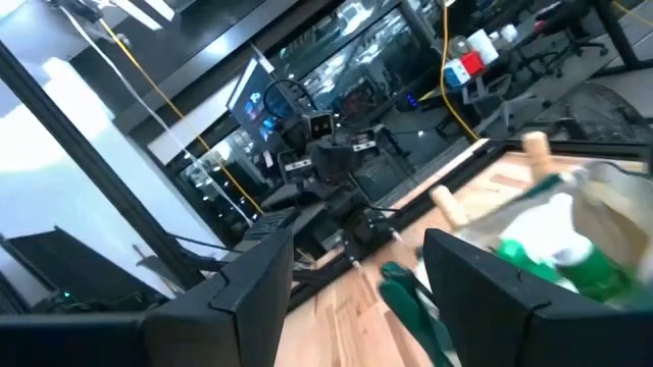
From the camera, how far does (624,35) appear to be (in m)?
2.689

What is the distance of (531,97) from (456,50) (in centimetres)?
155.2

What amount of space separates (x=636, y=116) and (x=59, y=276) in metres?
3.650

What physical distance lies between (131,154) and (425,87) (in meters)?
3.602

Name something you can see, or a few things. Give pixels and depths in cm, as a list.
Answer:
- green spray bottle (561,250): 21.2 cm

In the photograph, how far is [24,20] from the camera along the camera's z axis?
3371mm

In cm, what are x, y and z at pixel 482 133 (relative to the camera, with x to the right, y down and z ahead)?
(161.8, -55.2, 357.3)

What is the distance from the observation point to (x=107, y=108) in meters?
3.794

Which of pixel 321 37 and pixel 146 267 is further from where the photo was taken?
pixel 321 37

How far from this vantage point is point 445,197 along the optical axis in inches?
12.44

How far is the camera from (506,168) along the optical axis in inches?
26.07

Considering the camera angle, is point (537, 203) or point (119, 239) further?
point (119, 239)

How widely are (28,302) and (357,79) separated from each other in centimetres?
376.6

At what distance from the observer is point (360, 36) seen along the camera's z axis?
4.112m

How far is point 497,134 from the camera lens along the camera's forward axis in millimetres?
3306

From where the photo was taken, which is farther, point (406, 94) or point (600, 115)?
point (406, 94)

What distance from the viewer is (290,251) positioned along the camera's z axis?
9.4 centimetres

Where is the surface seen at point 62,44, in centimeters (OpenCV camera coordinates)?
(-300.2, -155.1, 362.9)
